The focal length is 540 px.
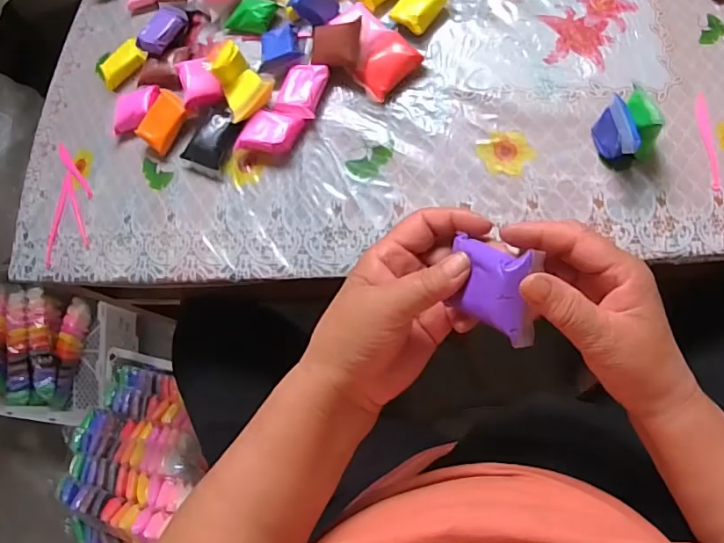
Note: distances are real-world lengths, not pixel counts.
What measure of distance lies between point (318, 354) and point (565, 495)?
173 mm

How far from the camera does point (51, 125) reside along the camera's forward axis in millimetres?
617

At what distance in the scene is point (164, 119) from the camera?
53.6 cm

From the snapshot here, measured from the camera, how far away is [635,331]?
267 mm

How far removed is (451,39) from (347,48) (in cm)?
11.0

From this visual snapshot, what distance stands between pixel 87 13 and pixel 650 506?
87.9cm

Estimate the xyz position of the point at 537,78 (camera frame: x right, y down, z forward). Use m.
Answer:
(0.164, -0.186, 0.479)

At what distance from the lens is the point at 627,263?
0.277 m

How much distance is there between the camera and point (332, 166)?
1.649ft

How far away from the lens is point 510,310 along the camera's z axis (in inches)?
11.32

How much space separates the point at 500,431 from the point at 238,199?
31.9 centimetres

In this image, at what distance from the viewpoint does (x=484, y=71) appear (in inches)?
19.40

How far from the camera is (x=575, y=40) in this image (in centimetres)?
48.1

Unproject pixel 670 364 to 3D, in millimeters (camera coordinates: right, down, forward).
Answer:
(170, 57, 268)

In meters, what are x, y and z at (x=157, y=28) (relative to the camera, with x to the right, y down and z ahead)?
(-0.251, -0.266, 0.551)

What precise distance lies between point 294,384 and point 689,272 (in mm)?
470

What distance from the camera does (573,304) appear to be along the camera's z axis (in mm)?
271
